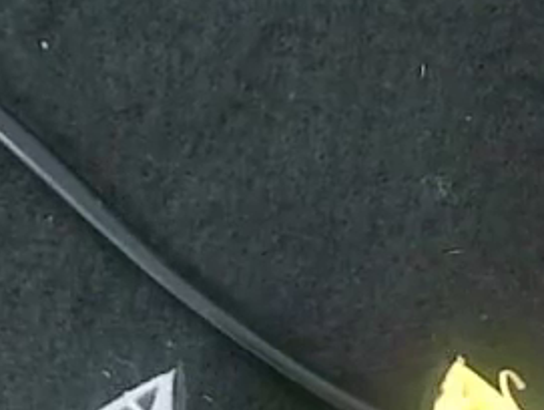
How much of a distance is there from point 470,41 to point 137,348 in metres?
0.076

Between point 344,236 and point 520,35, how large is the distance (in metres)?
0.046

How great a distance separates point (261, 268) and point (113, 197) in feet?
0.086

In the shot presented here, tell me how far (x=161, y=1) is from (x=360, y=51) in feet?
0.110

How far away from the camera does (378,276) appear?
0.486 ft

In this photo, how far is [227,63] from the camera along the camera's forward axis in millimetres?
151

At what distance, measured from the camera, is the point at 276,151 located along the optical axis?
5.90 inches

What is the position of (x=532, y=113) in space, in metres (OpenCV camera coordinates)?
(0.044, -0.015, 0.156)

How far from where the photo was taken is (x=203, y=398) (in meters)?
0.142

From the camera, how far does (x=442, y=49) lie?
0.156 meters

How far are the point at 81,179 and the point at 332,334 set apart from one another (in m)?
0.047

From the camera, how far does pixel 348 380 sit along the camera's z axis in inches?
5.70

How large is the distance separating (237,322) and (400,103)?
45 mm

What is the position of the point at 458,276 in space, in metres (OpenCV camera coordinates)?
(0.031, 0.012, 0.150)

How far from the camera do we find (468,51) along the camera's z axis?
0.513ft

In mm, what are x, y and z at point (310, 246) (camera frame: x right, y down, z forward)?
(6, 7, 148)

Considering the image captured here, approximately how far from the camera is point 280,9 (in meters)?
0.154

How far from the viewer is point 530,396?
14.8 cm
